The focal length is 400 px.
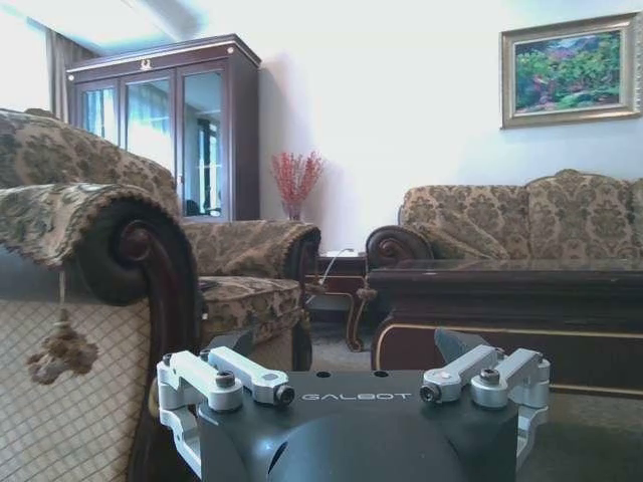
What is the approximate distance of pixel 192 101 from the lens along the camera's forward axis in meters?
2.86

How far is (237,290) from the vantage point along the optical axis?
1.03 m

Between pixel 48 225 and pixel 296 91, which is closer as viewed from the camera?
pixel 48 225

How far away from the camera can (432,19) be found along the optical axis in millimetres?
2752

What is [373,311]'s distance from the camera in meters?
2.45

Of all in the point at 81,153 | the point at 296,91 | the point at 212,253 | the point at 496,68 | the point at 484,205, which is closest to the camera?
the point at 81,153

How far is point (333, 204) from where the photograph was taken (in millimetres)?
2941

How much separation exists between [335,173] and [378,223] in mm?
503

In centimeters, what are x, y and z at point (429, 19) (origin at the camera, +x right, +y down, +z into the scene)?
(74.4, -160.3, 275.9)

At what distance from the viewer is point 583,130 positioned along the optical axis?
2.48m

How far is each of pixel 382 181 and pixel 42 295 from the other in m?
2.43

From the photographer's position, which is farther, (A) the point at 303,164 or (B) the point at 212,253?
(A) the point at 303,164

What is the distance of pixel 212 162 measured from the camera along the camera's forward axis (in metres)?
2.84

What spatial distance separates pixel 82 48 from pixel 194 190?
1.79 m

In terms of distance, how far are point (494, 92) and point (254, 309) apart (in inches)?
94.47

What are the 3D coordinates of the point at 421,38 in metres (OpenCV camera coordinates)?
(0.691, -1.475, 2.773)

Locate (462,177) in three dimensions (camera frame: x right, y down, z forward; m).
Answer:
(0.946, -0.477, 2.687)

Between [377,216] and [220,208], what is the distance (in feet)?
3.67

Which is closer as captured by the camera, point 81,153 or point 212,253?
point 81,153

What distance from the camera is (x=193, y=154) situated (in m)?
2.88

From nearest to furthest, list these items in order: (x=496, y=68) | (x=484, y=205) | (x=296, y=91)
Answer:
(x=484, y=205)
(x=496, y=68)
(x=296, y=91)

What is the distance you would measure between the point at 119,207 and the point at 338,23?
9.309 ft

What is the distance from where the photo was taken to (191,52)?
2.79 meters
